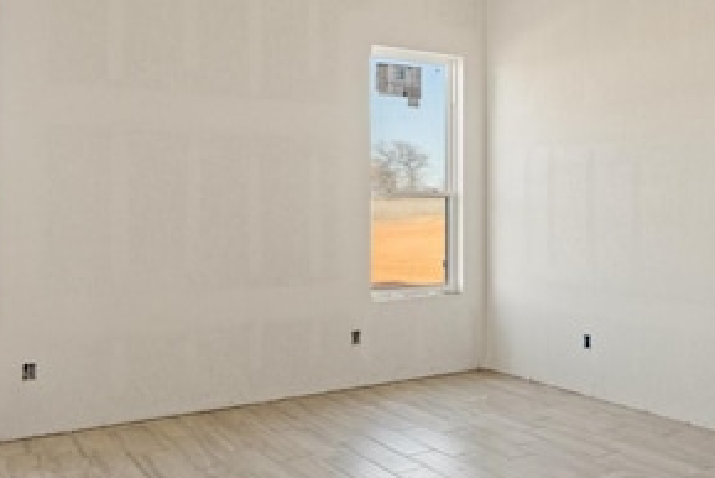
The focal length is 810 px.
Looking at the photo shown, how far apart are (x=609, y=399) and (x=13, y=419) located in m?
3.41

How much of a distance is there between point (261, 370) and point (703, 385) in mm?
2777

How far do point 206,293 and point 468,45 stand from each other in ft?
8.62

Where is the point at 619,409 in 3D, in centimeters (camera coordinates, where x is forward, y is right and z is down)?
(488, 163, 107)

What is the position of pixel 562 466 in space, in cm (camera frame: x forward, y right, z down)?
(387, 100, 110)

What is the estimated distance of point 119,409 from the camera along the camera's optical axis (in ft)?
16.8

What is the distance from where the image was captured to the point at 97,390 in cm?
507

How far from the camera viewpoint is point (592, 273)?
205 inches

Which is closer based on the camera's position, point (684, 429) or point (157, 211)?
point (684, 429)

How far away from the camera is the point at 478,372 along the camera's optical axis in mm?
6134

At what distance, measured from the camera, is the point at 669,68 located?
15.0 feet

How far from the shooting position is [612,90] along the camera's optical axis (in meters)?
5.01

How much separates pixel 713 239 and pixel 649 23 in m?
1.40

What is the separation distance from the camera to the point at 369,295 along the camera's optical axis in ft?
19.1

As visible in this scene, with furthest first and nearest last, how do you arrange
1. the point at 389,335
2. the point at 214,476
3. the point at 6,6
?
the point at 389,335, the point at 6,6, the point at 214,476

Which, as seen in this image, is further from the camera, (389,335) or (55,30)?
(389,335)

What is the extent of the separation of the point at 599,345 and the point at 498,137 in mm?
1811

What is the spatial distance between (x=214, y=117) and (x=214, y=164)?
290mm

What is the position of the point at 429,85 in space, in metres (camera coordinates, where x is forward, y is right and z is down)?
(6.13, 0.56, -1.16)

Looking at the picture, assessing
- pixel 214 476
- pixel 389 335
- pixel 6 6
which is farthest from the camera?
pixel 389 335

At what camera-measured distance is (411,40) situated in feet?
19.3

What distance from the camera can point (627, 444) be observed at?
416cm
